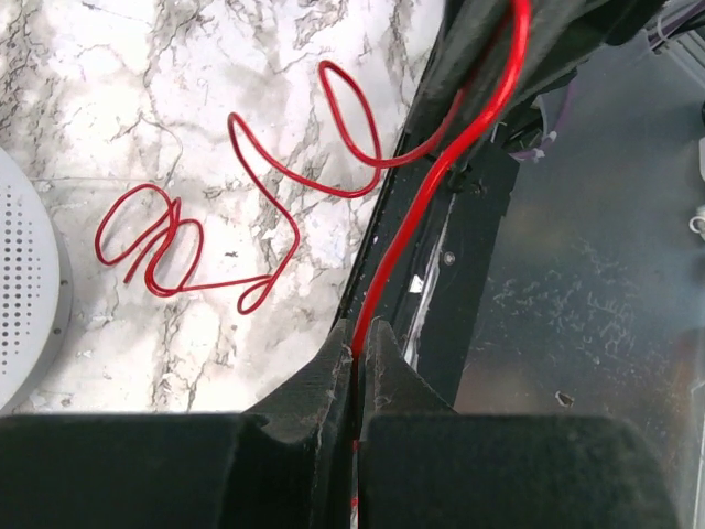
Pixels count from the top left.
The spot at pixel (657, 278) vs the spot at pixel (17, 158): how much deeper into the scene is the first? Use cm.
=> 25.5 centimeters
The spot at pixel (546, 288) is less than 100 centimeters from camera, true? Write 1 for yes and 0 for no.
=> 1
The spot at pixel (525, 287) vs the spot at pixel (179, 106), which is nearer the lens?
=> the spot at pixel (179, 106)
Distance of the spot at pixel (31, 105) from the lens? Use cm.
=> 32.0 centimeters
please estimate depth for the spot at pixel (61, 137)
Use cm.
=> 32.5 centimeters
